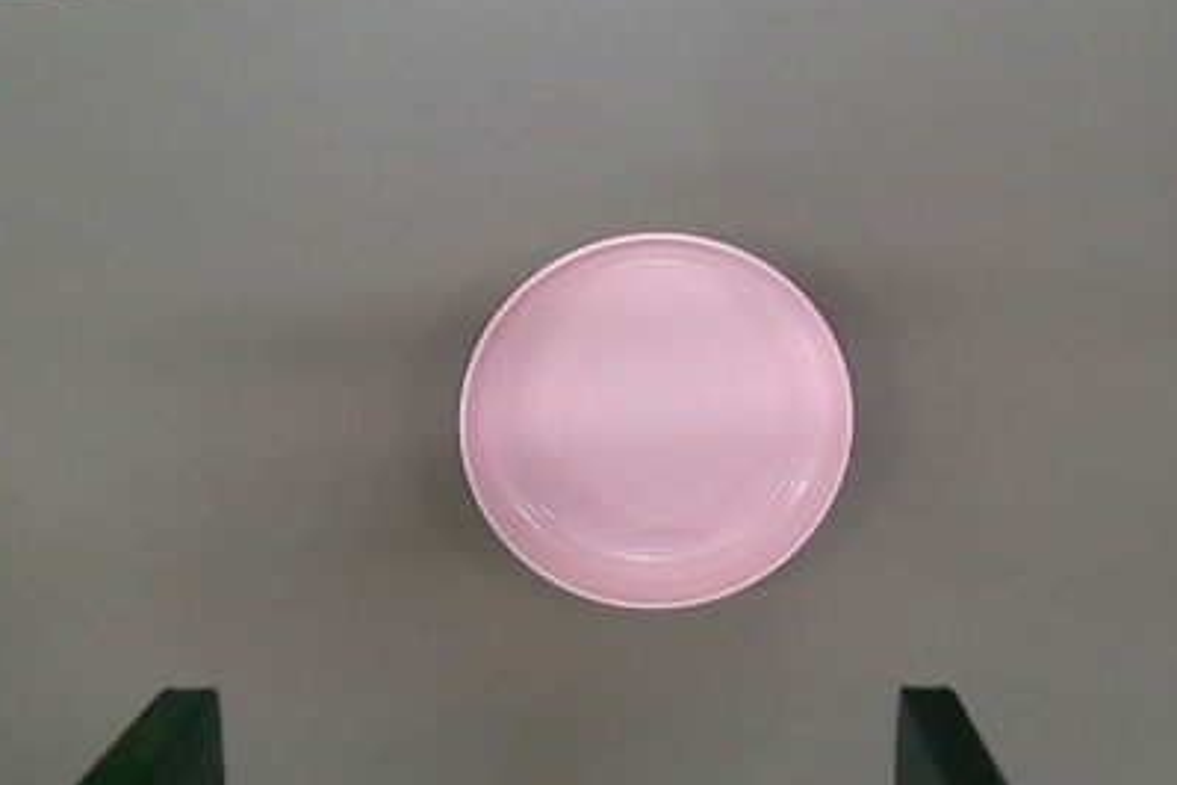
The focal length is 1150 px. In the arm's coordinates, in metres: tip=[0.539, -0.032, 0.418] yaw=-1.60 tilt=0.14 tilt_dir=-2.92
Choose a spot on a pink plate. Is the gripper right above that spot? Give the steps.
Pink plate: pixel (656, 393)
Spot straight below the gripper: (585, 220)
Offset right in the picture ≈ 0.035 m
Offset up in the picture ≈ -0.091 m
Picture right, in the arm's axes = (cos(yaw), sin(yaw)) = (cos(-1.60), sin(-1.60)) = (-0.029, -1.000)
Picture up, in the arm's axes = (-sin(yaw), cos(yaw)) = (1.000, -0.029)
Move = offset right * picture right + offset up * picture up = 0.035 * (-0.029, -1.000) + (-0.091) * (1.000, -0.029) = (-0.092, -0.032) m
Goal = tip + move = (0.539, -0.032) + (-0.092, -0.032) = (0.447, -0.064) m
Length of the move = sqrt((-0.092)^2 + (-0.032)^2) = 0.097 m
Lined up (within 0.02 m)? 0.097 >= 0.02, so no
